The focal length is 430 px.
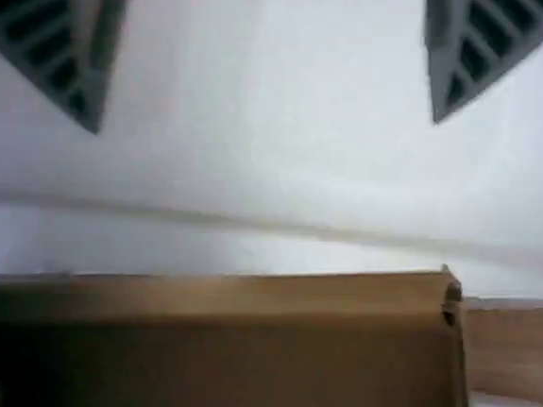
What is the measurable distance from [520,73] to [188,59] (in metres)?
0.122

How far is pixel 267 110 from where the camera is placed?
154 millimetres

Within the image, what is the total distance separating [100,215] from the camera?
15.6cm

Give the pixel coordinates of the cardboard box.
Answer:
[214, 334]

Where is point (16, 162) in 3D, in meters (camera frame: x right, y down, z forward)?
(-0.089, -0.014, 0.150)

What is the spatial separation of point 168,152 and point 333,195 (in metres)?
0.063

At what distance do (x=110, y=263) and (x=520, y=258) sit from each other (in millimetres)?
160

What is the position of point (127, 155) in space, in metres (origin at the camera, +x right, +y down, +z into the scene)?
(-0.051, -0.017, 0.153)

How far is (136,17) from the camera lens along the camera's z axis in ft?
0.473

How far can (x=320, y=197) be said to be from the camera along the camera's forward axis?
162mm

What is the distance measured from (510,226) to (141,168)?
14.4 cm

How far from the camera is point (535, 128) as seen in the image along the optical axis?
16.5cm

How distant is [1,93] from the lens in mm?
145

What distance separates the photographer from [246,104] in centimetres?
15.3

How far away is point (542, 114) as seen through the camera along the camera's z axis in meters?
0.164
